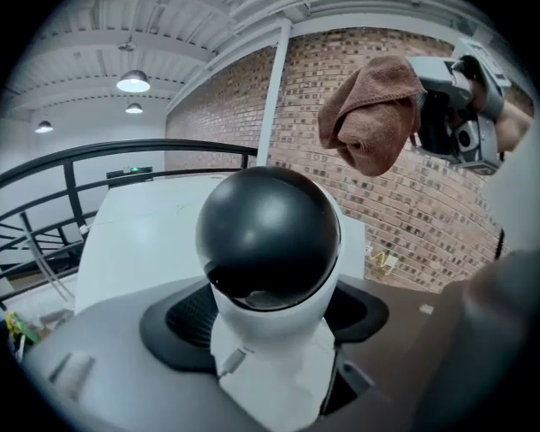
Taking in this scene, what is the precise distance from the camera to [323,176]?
1.027 meters

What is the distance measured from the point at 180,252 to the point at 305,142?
1.205m

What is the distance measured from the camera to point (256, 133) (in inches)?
51.90

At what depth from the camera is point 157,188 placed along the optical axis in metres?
0.405

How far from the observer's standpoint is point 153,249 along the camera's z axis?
15.7 cm

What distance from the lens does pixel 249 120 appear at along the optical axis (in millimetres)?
1323

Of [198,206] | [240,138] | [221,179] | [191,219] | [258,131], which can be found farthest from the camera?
[240,138]

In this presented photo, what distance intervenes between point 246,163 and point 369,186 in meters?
1.153

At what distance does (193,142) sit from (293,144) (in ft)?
2.812

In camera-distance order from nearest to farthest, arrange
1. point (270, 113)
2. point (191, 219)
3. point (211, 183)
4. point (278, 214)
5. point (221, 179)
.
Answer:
1. point (278, 214)
2. point (191, 219)
3. point (211, 183)
4. point (221, 179)
5. point (270, 113)

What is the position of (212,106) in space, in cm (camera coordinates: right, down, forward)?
(-96.8, -184.4, 166.5)

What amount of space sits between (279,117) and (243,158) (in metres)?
0.557

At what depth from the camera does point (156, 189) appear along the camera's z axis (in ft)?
1.306

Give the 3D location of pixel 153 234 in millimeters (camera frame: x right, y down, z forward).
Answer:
(-208, 35, 184)

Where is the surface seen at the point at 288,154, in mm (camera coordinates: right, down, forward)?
(181, -592, 1159)

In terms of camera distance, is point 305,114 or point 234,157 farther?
point 234,157

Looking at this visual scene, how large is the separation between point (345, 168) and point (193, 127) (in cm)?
293.8

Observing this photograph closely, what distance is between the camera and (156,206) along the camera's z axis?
0.913ft

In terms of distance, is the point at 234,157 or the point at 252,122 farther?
the point at 234,157

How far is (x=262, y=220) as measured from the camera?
0.249 ft

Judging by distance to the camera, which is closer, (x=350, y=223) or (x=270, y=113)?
(x=350, y=223)

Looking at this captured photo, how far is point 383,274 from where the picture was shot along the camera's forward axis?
861 millimetres
